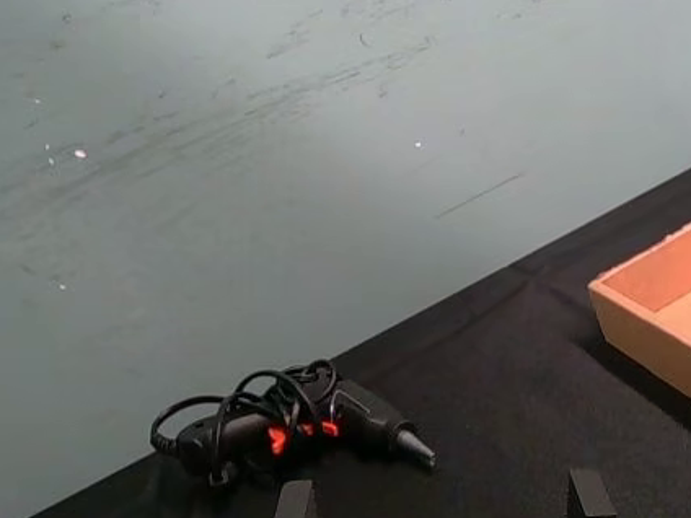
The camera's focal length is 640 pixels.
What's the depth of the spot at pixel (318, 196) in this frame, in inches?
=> 28.3in
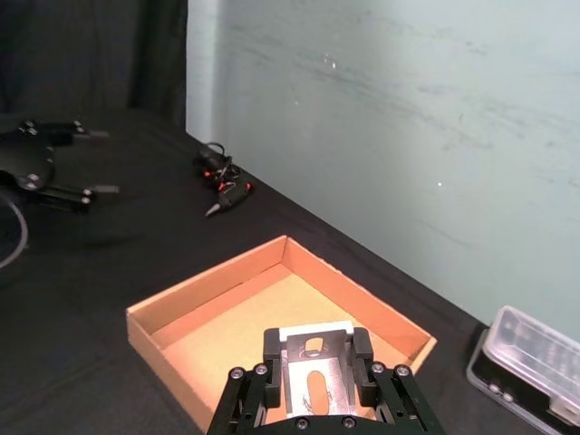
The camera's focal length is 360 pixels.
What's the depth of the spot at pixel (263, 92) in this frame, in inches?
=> 37.9in
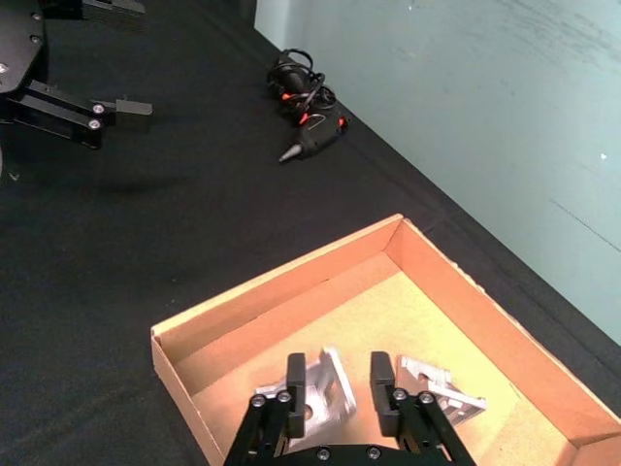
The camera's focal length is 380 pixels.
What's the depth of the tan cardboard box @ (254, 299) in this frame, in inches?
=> 9.0in
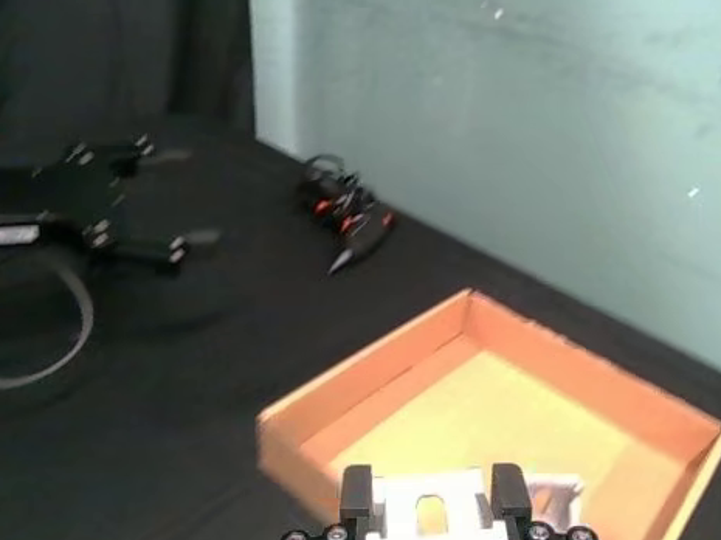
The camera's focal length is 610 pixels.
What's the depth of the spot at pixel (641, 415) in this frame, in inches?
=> 15.6in
